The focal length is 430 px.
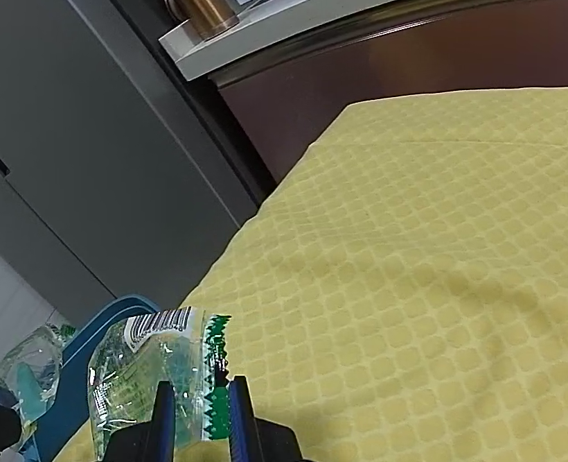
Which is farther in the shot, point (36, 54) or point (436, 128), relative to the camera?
point (36, 54)

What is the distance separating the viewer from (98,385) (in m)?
0.131

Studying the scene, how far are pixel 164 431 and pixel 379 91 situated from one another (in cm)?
56.4

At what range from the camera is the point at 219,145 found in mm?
705

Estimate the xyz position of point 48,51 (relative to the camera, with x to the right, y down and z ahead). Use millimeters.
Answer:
(-348, -297, 554)

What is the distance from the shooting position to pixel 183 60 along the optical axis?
2.011 feet

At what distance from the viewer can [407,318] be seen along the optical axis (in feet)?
0.600

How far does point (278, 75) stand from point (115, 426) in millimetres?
564

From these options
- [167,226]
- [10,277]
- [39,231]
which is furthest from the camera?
[10,277]

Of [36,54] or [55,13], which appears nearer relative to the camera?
[55,13]

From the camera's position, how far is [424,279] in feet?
0.639

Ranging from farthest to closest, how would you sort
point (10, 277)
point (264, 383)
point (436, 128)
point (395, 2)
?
point (10, 277) > point (395, 2) > point (436, 128) > point (264, 383)

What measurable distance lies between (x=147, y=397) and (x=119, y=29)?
59.3cm

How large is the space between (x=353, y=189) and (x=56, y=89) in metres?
0.569

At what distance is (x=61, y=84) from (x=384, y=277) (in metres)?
0.619

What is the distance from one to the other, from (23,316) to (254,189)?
98.7 centimetres

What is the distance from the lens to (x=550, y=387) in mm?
128

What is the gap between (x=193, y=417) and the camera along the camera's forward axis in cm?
12.2

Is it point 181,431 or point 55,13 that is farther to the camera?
point 55,13

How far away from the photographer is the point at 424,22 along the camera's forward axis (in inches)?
18.75

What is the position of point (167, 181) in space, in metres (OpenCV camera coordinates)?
(-0.192, -0.085, 0.692)

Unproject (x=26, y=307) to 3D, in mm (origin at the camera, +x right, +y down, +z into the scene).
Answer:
(-860, 243, 1226)

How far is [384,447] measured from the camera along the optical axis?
141 mm
